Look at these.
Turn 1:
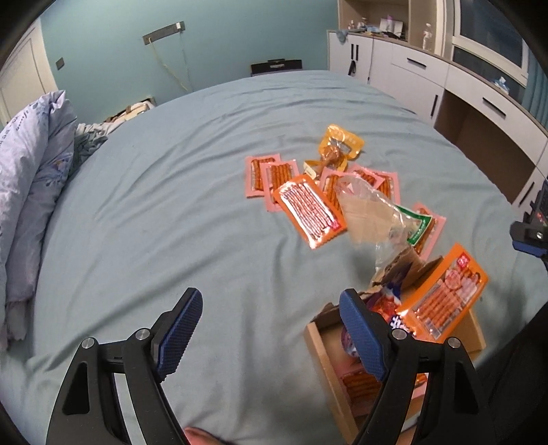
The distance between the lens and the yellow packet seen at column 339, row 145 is 0.38 m.
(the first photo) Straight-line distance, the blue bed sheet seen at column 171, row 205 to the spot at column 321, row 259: 0.27 m.
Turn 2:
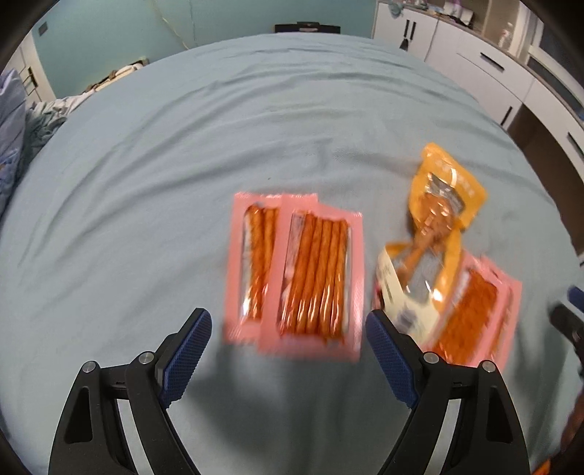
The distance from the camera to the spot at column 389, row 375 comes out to 0.08 m.
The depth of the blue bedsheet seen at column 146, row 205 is 0.18 m.
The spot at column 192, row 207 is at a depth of 0.18 m.
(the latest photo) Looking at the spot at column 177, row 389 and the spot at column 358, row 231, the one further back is the spot at column 358, row 231.
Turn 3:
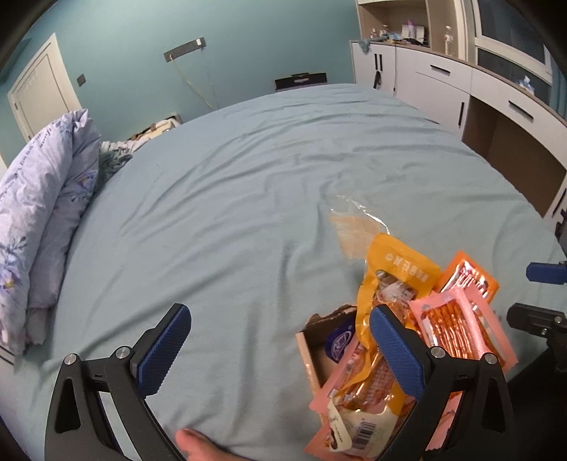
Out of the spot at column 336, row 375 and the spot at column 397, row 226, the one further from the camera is the spot at column 397, row 226.
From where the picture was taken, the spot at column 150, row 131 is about 1.42 m away.
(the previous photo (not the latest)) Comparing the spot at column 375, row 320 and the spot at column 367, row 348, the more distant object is the spot at column 367, row 348.
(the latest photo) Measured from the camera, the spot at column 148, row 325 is 0.28 m away.
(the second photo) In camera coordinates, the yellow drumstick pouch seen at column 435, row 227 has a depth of 0.15 m.
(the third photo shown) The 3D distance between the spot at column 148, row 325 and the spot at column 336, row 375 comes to 0.28 m.
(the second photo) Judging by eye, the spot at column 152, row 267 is 0.15 m from the camera.
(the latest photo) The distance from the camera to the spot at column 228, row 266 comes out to 0.32 m.
